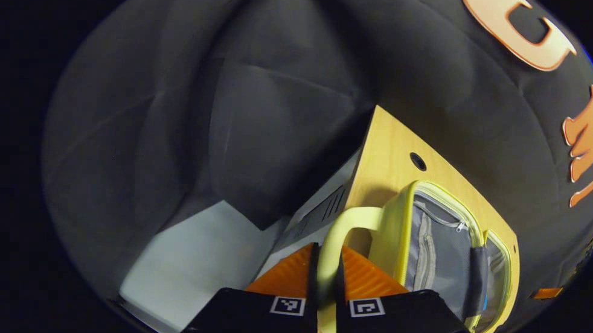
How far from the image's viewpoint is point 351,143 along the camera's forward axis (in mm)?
600

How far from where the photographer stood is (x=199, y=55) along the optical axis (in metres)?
0.31

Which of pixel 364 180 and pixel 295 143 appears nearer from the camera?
pixel 364 180

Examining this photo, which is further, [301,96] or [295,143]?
[295,143]

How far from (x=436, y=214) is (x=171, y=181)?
686mm

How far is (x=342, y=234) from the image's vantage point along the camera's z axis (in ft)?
0.43

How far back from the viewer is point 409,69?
1.099ft

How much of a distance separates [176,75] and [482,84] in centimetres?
66.9

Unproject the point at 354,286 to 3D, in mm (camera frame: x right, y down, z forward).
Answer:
(27, 71, 78)

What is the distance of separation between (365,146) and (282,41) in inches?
13.02

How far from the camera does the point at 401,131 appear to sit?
17.06 inches

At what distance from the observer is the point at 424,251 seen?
0.17 meters

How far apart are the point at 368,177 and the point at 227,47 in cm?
43.3

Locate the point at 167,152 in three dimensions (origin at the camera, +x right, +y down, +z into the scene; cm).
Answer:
(-35.6, -4.1, 44.3)

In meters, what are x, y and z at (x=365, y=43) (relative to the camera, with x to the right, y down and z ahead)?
(0.143, -0.321, 0.338)

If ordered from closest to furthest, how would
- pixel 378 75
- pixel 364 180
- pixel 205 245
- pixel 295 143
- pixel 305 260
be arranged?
pixel 305 260 < pixel 364 180 < pixel 378 75 < pixel 295 143 < pixel 205 245

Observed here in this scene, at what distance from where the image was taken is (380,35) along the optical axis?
0.989 feet

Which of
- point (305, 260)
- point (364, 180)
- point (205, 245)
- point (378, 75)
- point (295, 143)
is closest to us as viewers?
point (305, 260)

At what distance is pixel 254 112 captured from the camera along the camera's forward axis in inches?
19.37

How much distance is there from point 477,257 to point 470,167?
41.3cm

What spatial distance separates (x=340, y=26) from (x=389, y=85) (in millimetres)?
209

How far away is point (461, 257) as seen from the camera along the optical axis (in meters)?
0.17

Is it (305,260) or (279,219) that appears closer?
(305,260)
